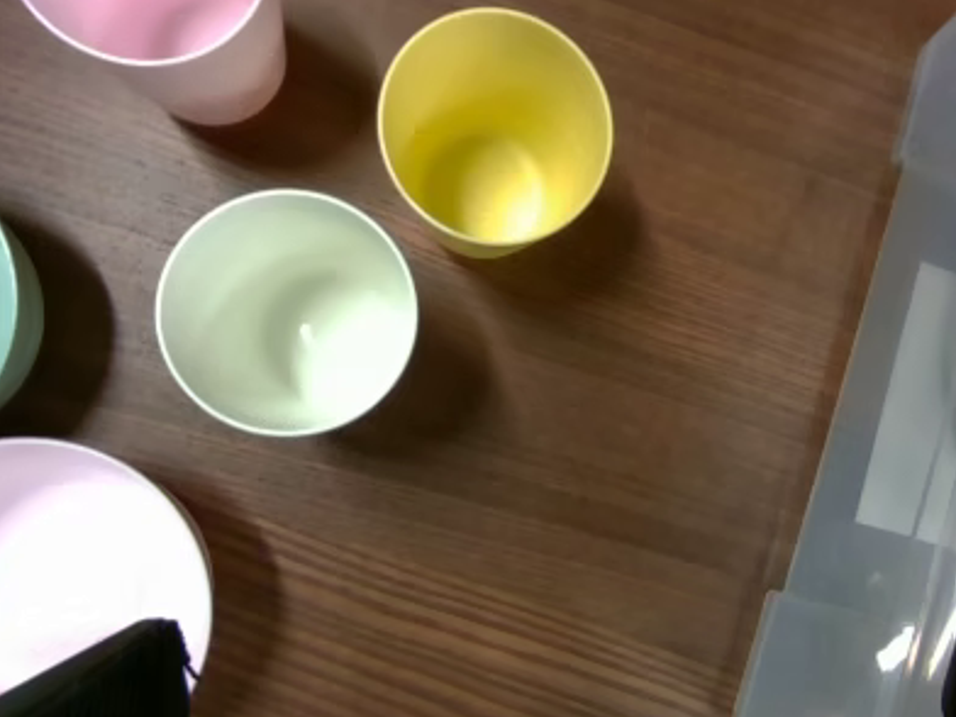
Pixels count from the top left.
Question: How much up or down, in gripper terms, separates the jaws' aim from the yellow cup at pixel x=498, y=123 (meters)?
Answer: 0.023 m up in the tool frame.

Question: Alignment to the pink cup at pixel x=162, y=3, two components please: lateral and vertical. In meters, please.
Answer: 0.165 m left and 0.069 m up, roughly.

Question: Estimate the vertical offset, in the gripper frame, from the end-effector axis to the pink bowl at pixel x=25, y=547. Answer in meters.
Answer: Move 0.120 m down.

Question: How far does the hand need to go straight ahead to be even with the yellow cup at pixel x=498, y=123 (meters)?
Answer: I'd say 0.270 m.

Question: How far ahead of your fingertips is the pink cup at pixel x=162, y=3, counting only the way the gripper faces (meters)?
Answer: Close to 0.280 m.

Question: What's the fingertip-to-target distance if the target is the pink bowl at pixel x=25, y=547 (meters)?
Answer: My estimate: 0.298 m.

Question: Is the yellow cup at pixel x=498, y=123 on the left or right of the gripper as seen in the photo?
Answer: Hmm, left.

